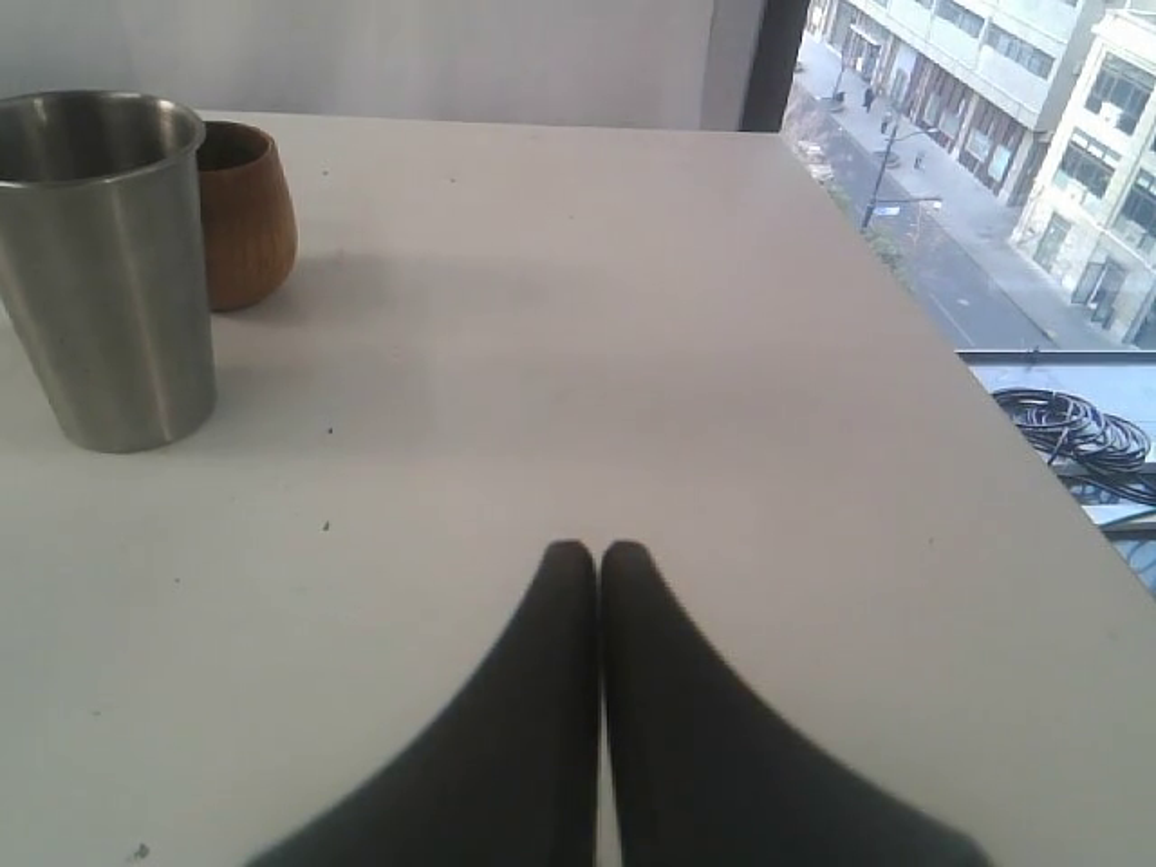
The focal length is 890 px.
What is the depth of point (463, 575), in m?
0.35
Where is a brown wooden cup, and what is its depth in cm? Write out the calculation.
Position in the image: (244, 212)
Opposite edges: (239, 124), (256, 302)
Size in pixels = √((256 - 239)² + (302 - 124)²) = 179 px
True size ≈ 9.3 cm
Distance from the camera = focal length × true size / size in pixels = 890 × 9.3 / 179 = 46.2 cm
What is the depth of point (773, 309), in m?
0.56
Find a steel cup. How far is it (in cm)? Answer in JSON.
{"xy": [107, 270], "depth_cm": 33.2}
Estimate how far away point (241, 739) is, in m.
0.29
